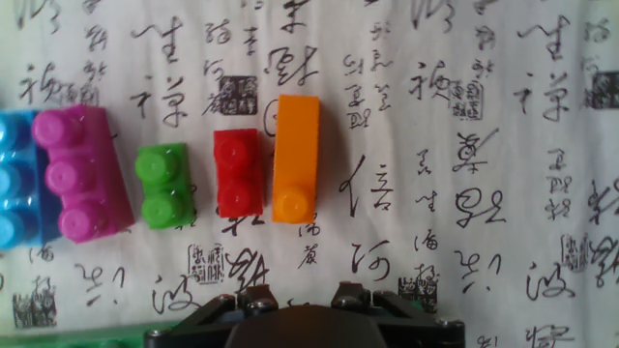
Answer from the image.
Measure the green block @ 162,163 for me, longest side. 2 inches
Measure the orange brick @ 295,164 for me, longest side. 4 inches
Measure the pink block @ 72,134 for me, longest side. 4 inches
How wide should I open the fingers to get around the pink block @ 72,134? 2 inches
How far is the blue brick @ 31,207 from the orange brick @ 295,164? 7 inches
